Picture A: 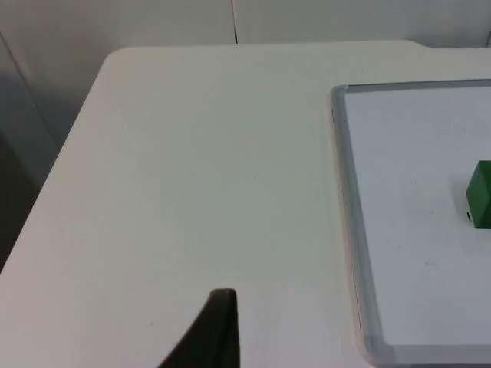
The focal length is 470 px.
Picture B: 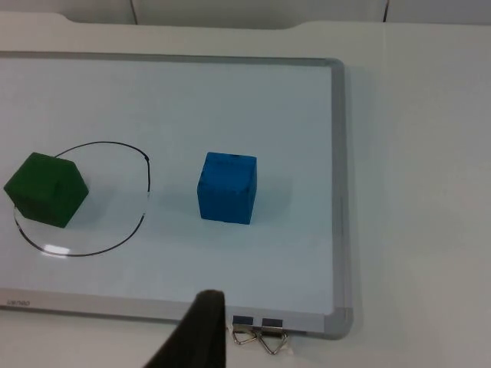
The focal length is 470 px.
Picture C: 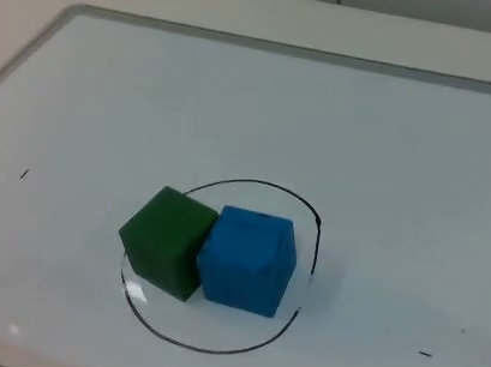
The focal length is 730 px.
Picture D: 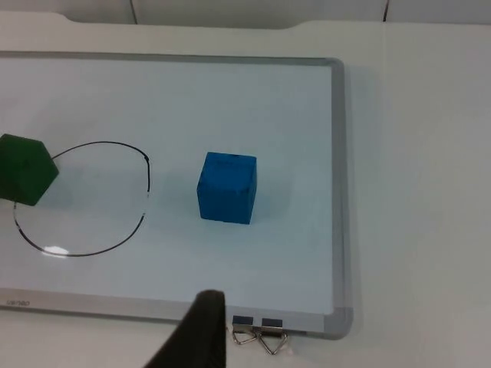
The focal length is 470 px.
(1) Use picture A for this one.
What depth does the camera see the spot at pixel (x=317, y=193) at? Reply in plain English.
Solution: About 534 mm from the camera.
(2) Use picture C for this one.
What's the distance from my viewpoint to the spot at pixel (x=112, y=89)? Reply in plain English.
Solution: I'd estimate 686 mm.
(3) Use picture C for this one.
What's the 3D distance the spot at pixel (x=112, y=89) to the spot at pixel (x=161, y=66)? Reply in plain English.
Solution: Around 53 mm, point to point.
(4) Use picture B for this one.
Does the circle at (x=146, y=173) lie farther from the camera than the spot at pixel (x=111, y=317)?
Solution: Yep
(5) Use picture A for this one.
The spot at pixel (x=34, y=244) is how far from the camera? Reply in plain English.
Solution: The camera is 508 mm from the spot at pixel (x=34, y=244).
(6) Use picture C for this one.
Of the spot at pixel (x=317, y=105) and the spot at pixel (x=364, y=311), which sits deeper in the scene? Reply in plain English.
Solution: That's the spot at pixel (x=317, y=105).
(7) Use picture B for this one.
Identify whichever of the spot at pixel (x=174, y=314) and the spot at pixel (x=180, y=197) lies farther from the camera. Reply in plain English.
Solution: I think the spot at pixel (x=180, y=197).
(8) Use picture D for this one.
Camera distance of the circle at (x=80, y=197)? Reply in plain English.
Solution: Approximately 498 mm.
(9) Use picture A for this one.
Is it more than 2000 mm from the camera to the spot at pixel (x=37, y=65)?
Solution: Nope
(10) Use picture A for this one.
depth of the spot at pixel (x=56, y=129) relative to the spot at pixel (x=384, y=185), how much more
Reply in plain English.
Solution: It's 381 mm farther away.
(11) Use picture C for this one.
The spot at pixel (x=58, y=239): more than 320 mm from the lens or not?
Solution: Yep
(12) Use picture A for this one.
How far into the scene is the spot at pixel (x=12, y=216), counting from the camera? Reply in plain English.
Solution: Close to 1099 mm.
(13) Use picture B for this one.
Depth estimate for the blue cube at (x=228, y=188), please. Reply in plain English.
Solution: The blue cube at (x=228, y=188) sits about 427 mm away.
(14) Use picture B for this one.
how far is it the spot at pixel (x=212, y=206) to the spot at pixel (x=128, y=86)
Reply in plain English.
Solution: It comes to 262 mm.
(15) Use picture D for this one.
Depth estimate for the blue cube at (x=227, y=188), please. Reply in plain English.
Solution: Its depth is about 426 mm.
